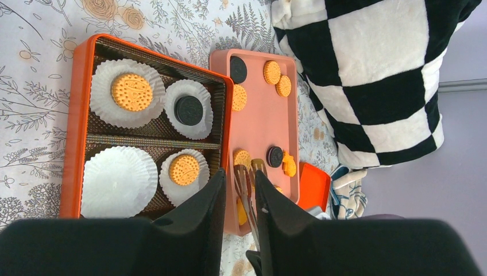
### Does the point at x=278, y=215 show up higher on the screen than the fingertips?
No.

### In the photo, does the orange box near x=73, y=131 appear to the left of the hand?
yes

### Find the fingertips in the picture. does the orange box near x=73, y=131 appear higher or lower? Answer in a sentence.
In the picture, the orange box near x=73, y=131 appears higher than the fingertips.

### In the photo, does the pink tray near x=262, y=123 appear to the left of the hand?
no

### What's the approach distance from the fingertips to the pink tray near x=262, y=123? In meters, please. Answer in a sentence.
The along-axis distance from the fingertips to the pink tray near x=262, y=123 works out to 0.275 m.

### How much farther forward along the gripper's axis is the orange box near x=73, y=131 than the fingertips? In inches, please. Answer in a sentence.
The axial distance from the jaws to the orange box near x=73, y=131 is 3.4 in.

